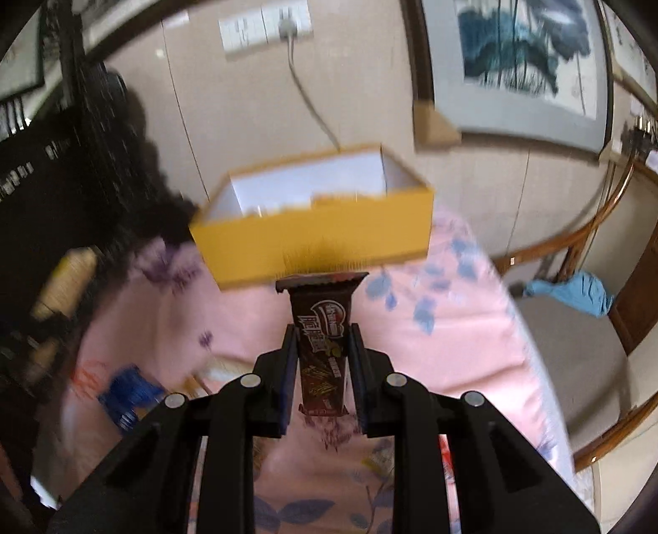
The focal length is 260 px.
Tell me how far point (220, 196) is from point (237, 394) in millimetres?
407

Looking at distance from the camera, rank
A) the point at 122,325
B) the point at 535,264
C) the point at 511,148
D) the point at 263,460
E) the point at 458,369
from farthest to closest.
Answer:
1. the point at 535,264
2. the point at 511,148
3. the point at 122,325
4. the point at 458,369
5. the point at 263,460

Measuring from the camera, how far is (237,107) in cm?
40.3

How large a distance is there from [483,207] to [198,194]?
0.684m

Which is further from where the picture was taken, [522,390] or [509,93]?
[509,93]

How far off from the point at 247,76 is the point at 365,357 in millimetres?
501

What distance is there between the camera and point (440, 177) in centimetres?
50.9

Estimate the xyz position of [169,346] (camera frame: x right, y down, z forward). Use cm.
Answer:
(-22.2, 11.2, 30.0)

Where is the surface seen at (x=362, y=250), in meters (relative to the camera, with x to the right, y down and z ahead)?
(0.046, -0.022, 0.353)

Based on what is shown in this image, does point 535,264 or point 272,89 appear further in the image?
point 535,264

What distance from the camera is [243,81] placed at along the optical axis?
37.1 cm

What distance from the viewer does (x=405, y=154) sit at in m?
0.478

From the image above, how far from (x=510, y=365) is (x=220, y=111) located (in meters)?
0.612

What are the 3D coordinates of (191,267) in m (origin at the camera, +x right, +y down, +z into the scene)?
(-0.256, 0.000, 0.435)

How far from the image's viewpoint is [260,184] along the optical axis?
0.486 meters

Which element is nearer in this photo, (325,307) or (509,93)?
(325,307)

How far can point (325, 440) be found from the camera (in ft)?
0.664

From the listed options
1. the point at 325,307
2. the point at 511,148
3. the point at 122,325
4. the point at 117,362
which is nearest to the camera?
the point at 325,307

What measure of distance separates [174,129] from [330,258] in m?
0.430

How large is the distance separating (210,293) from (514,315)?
43.9 cm

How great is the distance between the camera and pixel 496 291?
305mm

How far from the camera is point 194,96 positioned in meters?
0.376

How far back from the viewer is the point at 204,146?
44.9cm
